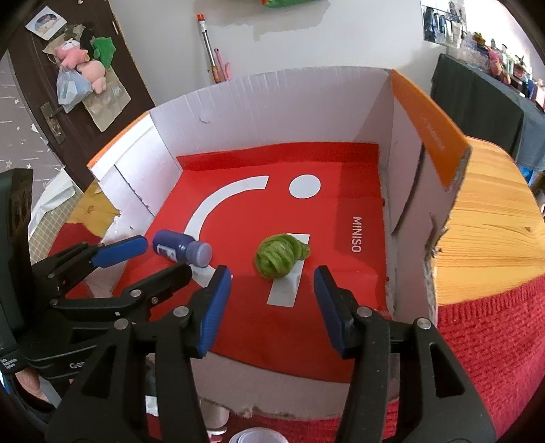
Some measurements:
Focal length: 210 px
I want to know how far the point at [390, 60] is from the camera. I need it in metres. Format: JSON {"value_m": 0.703}
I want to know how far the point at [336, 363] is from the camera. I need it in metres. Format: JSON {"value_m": 0.100}
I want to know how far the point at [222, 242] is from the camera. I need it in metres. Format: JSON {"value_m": 0.191}
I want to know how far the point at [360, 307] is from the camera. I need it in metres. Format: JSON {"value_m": 0.077}
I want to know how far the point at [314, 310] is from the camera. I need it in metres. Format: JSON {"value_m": 0.130}
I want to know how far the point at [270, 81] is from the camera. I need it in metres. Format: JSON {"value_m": 0.168}
